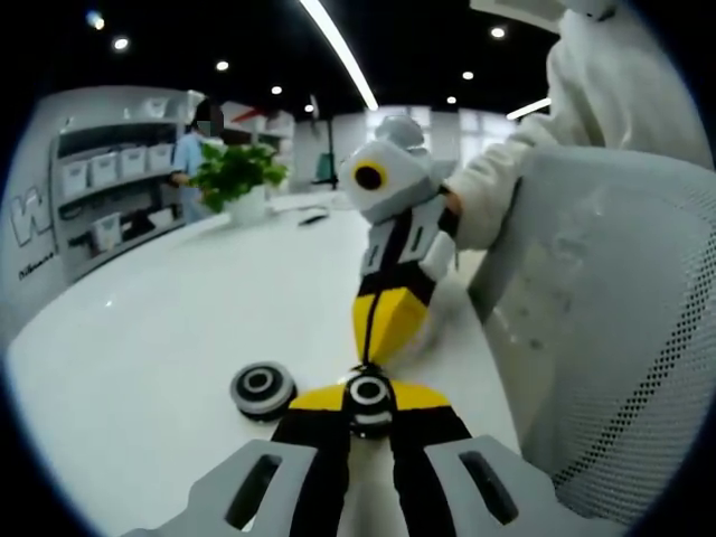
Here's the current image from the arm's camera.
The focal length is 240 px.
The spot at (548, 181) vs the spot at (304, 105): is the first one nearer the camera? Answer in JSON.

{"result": true}

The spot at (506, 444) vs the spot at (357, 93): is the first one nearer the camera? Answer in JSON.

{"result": true}

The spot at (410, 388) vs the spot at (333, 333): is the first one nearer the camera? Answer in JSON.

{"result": true}

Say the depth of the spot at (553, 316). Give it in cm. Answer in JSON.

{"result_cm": 14.6}

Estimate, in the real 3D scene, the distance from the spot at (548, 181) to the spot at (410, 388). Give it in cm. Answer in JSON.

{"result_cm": 23.5}

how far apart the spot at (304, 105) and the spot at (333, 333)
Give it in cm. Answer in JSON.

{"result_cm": 516.5}

